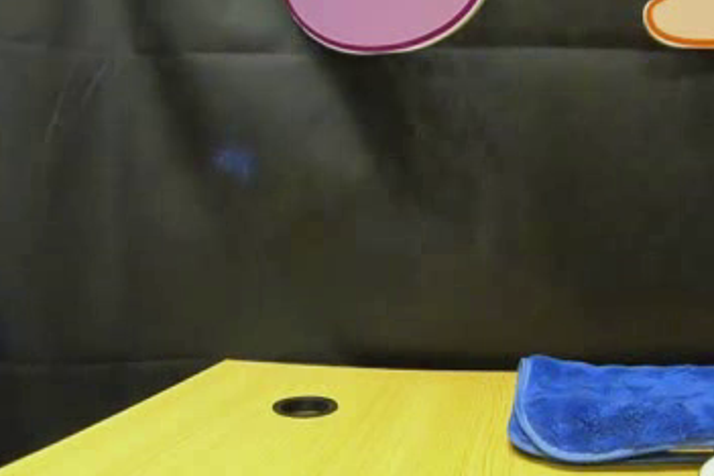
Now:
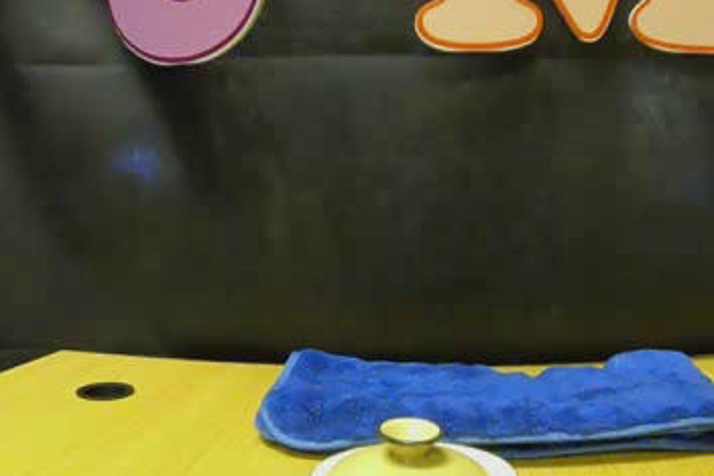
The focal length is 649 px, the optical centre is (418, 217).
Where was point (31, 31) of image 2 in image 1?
[195, 16]
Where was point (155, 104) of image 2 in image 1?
[342, 96]
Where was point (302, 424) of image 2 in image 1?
[574, 434]
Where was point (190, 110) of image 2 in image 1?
[384, 103]
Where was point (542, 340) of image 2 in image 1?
out of view
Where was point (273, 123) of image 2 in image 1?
[483, 117]
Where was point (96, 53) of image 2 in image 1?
[271, 41]
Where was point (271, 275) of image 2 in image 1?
[476, 277]
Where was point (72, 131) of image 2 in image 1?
[248, 123]
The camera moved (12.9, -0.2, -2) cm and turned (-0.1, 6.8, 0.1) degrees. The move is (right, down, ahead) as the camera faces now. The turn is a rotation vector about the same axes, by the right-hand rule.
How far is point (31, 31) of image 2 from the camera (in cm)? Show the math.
Match in image 1: (195, 16)
Lens distortion: too large to triangulate
Depth ≈ 60.7 cm
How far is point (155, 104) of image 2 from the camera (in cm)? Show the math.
Match in image 1: (342, 96)
Lens distortion: too large to triangulate
Depth ≈ 62.2 cm
